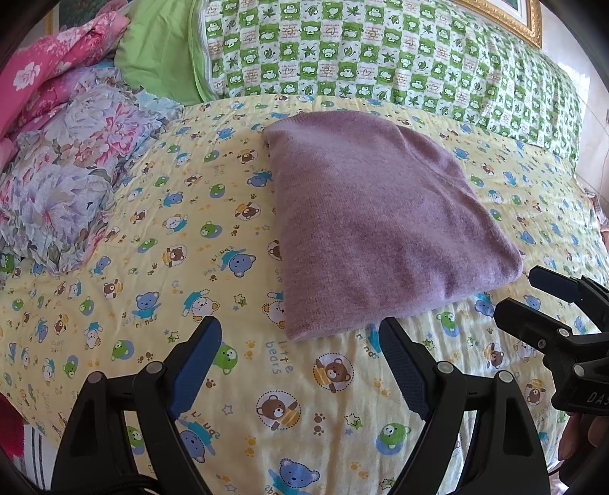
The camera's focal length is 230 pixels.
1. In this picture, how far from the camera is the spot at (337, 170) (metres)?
0.220
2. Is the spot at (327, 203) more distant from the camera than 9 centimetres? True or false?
True
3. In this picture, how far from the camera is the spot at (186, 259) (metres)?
0.234
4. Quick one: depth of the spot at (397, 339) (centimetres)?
8.9
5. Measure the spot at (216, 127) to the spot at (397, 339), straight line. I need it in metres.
0.454
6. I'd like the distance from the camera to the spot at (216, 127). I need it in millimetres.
384
